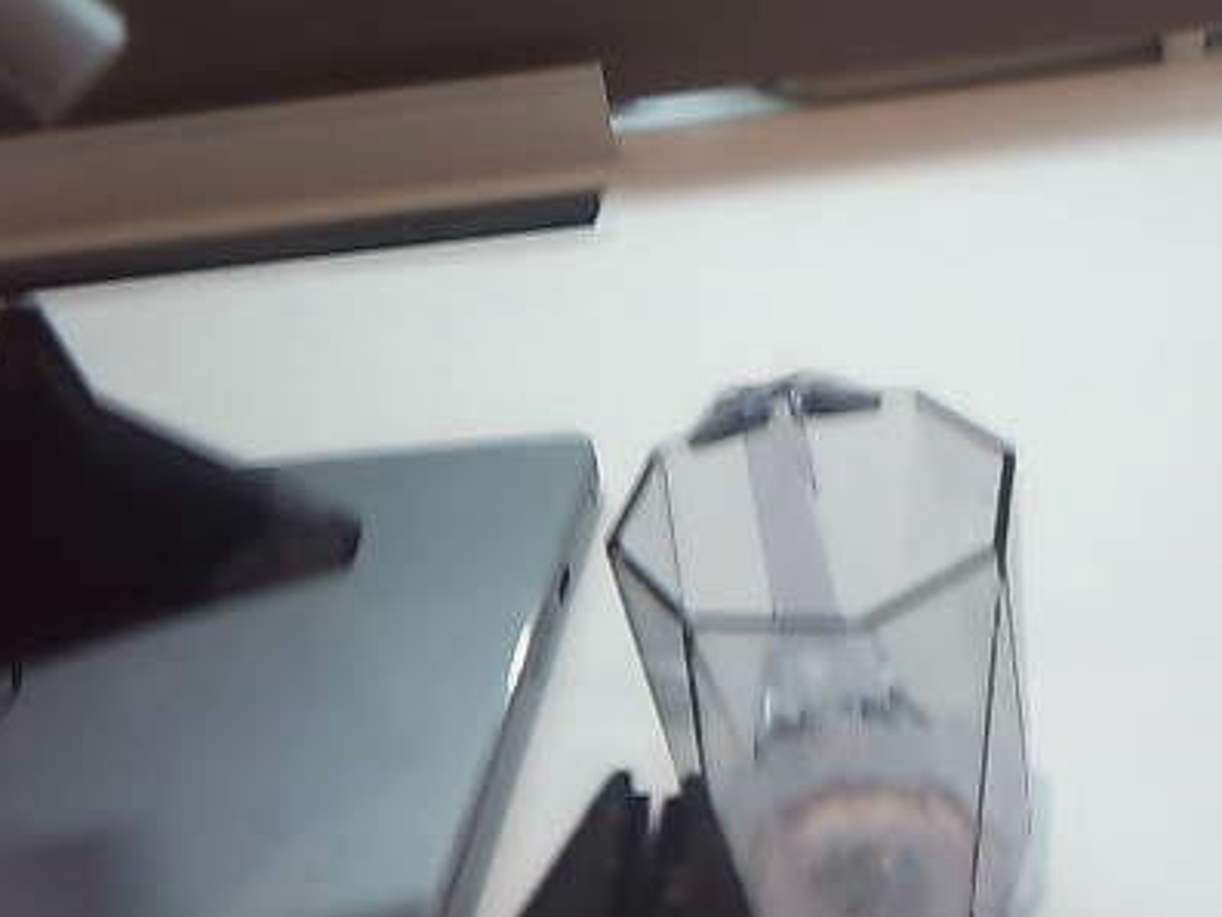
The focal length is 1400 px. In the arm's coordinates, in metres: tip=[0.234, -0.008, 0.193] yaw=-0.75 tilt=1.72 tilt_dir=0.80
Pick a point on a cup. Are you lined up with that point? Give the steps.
Cup: at (835, 693)
Spot straight below the gripper: below the image
Error right in the image ≈ 0.001 m
Error up in the image ≈ 0.141 m
Image right, in the arm's axes = (cos(yaw), sin(yaw)) = (cos(-0.75), sin(-0.75)) = (0.732, -0.682)
Image up, in the arm's axes = (-sin(yaw), cos(yaw)) = (0.682, 0.732)
Move = error right × image right + error up × image up = 0.001 × (0.732, -0.682) + 0.141 × (0.682, 0.732) = (0.097, 0.103) m
Goal = tip + move = (0.234, -0.008) + (0.097, 0.103) = (0.331, 0.095) m
Distance to move = √(0.097² + 0.103²) = 0.141 m
Lined up (within 0.02 m)? 0.141 ≥ 0.02, so no
